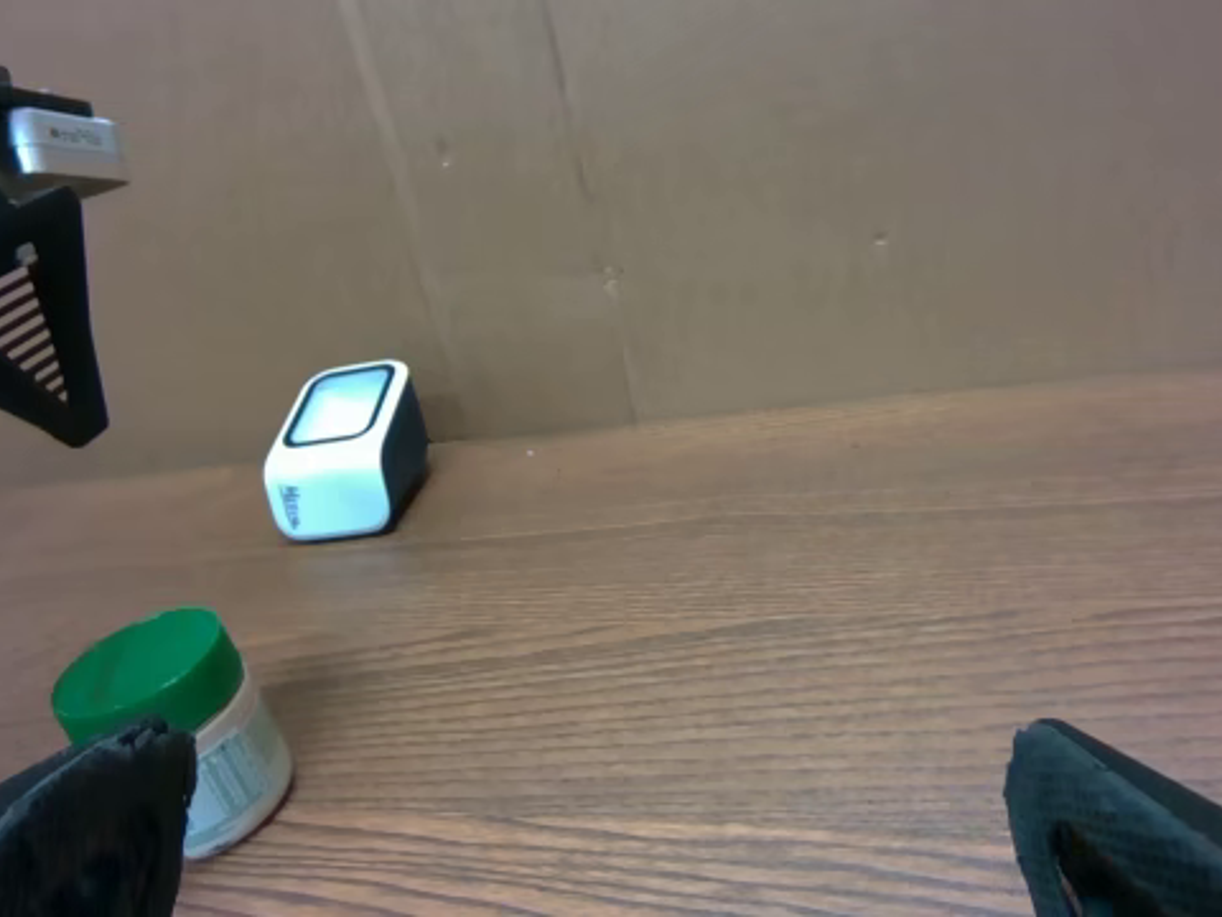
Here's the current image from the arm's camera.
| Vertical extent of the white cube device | 85 millimeters. |
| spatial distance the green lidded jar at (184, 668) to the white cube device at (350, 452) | 255 millimeters. |
